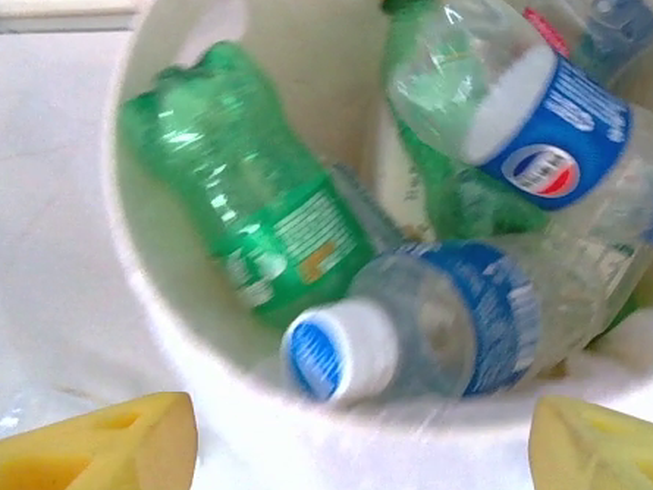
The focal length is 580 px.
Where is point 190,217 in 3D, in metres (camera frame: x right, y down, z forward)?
(-0.054, -0.011, 0.234)

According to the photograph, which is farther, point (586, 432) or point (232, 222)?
point (232, 222)

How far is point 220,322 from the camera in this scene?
20.8 centimetres

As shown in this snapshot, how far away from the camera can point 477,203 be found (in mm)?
277

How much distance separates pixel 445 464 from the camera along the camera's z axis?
15.6cm

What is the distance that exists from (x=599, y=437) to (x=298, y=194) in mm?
164

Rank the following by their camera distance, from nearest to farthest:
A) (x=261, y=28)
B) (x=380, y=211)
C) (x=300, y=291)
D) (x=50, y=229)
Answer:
(x=300, y=291), (x=380, y=211), (x=261, y=28), (x=50, y=229)

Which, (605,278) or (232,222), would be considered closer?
(232,222)

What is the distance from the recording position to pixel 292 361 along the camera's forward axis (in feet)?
0.599

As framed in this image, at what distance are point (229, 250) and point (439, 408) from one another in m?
0.105

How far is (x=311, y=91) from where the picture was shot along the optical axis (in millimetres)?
351

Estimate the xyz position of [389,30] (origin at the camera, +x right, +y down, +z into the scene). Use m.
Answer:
(0.035, -0.118, 0.310)

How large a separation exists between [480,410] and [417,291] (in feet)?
0.164

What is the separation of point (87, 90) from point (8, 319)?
27.1cm

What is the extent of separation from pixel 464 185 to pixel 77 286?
1.463ft

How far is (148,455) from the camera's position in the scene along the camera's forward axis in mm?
78

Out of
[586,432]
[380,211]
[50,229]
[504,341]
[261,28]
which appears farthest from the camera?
[50,229]

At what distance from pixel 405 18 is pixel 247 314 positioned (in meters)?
0.180

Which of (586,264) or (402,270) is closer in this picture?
(402,270)

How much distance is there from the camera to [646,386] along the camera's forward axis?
13.9 centimetres

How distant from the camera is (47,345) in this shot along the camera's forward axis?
57.6 centimetres

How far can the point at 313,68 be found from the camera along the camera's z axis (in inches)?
13.43

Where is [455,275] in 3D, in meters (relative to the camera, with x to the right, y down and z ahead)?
(0.044, 0.010, 0.195)
